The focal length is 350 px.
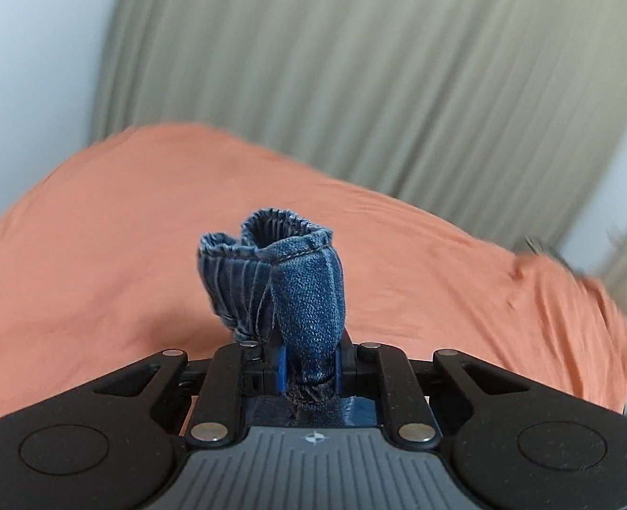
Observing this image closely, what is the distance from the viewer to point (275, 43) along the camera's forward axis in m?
1.090

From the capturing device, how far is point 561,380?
0.548 metres

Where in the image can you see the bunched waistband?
[280,278]

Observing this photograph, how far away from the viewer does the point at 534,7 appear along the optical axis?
3.341 ft

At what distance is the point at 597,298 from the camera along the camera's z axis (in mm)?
857

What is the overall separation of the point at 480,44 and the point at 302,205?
1.104 meters

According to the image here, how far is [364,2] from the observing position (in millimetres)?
1036

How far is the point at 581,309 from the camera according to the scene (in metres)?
0.757

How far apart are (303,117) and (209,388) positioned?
1.295m

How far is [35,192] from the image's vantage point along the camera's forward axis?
371 millimetres

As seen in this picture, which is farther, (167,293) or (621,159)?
(621,159)

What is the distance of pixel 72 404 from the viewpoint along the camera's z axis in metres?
0.062

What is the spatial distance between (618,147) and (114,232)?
2.263m

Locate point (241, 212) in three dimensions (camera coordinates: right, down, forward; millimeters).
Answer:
(-113, -67, 554)

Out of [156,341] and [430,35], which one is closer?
[156,341]

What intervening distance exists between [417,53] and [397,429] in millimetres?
1421

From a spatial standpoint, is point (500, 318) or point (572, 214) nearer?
point (500, 318)

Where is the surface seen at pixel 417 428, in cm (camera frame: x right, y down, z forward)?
(2.1, 3.5, 6.3)
